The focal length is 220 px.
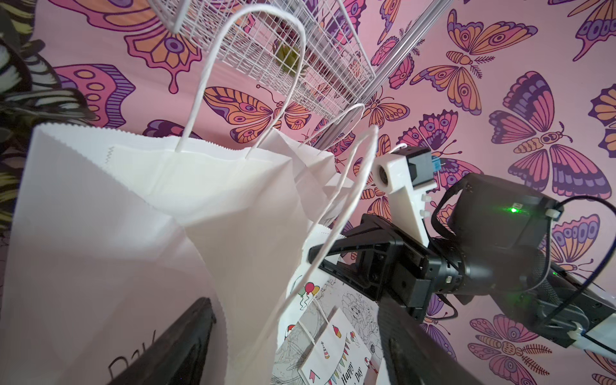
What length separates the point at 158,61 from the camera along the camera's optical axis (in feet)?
0.955

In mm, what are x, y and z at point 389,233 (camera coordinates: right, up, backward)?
(91, -42, -216)

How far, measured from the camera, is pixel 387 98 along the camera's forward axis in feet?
2.252

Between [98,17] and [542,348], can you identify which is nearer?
[98,17]

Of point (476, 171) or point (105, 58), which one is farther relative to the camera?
point (476, 171)

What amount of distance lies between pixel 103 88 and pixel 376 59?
639 millimetres

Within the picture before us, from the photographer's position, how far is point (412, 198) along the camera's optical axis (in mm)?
199

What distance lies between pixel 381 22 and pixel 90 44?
57.3 cm

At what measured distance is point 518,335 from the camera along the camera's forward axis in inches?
21.90

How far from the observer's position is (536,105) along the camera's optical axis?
522 millimetres

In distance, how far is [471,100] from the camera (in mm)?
583

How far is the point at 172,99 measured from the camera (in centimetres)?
33.9

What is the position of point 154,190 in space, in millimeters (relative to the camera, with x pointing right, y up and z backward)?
(-115, -1, -173)

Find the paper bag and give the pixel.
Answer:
(133, 217)

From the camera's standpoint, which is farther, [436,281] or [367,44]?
[367,44]

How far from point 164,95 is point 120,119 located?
67 millimetres

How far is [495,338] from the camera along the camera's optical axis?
579mm

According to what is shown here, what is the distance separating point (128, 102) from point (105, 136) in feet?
0.786
